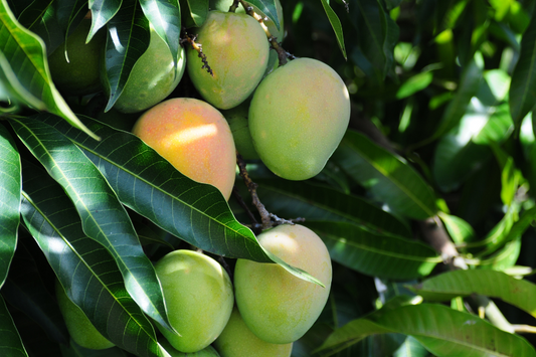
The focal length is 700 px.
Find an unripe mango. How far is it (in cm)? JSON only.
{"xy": [299, 118], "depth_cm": 55.4}
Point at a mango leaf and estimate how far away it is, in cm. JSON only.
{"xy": [169, 195], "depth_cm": 51.3}
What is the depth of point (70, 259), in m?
0.493
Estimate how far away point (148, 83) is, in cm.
53.7
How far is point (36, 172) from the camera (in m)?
0.513
